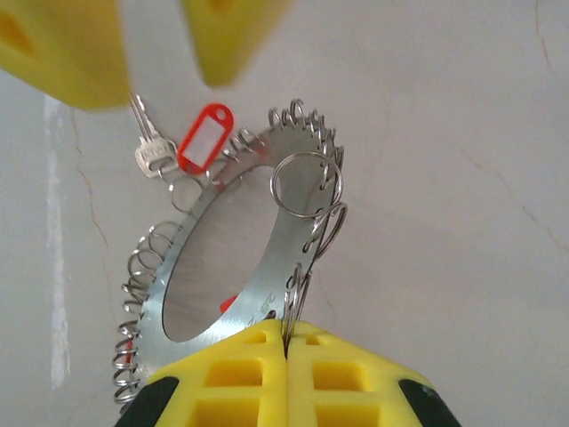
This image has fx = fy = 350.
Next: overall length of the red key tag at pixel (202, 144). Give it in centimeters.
4.7 cm, roughly.

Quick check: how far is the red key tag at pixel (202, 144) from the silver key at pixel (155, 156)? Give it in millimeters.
Close to 31 mm.

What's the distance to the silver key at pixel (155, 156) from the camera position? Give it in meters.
0.215 m from the camera.

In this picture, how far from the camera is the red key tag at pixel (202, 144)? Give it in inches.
8.3 in from the camera.

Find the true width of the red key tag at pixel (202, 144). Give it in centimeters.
My estimate is 2.1 cm.

